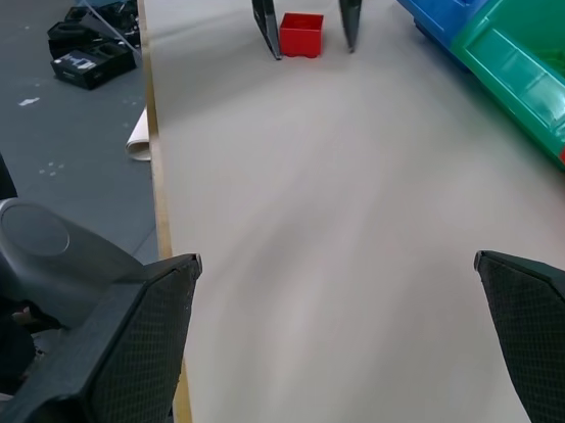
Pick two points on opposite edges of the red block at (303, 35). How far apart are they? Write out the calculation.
True size ≈ 3.1 cm
Edge pixels: (280, 34), (321, 36)
Size in pixels = √((321 - 280)² + (36 - 34)²) = 41 px
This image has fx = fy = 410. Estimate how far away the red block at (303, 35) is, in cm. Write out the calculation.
Depth = focal length · true size / size in pixels = 410 · 3.1 / 41 = 31.0 cm
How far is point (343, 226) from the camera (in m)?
0.196
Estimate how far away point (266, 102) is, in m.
0.267
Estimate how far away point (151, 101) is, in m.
0.263
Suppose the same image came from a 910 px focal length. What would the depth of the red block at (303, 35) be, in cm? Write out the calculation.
Depth = focal length · true size / size in pixels = 910 · 3.1 / 41 = 68.8 cm
